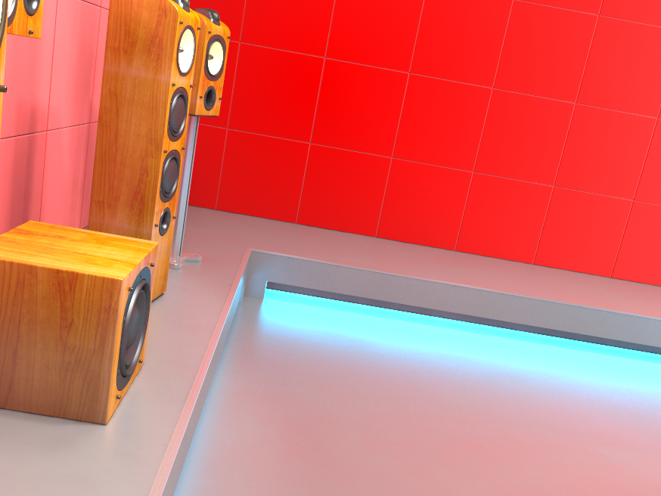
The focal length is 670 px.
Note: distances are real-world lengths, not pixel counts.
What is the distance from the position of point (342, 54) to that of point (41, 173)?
1996 mm

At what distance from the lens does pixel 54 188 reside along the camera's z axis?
2.67m

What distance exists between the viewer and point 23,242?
1583 millimetres

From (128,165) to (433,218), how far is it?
235 centimetres

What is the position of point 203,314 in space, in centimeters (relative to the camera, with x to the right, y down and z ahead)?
(-45, 23, 235)

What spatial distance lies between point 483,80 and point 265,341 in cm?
211

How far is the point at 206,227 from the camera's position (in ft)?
11.8

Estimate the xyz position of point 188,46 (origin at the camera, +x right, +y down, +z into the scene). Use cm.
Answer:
(-47, -67, 222)

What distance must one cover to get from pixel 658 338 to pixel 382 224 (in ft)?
5.34

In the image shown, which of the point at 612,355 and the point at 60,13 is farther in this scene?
the point at 612,355

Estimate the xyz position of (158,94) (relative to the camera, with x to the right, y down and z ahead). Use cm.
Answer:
(-55, -49, 212)

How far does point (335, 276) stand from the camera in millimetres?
3380

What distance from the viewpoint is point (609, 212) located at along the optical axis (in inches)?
164

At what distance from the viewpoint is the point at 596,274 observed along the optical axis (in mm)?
4249

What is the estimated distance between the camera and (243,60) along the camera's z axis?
3.88 meters

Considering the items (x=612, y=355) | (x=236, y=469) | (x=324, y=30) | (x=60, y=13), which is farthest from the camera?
(x=324, y=30)

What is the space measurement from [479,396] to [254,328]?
1009mm

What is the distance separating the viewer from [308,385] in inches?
99.7

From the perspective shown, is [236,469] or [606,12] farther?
[606,12]

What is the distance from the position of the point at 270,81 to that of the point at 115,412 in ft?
8.85

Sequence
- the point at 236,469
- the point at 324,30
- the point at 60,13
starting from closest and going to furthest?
the point at 236,469 < the point at 60,13 < the point at 324,30

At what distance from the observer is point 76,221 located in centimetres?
302

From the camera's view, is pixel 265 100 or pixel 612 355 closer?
pixel 612 355
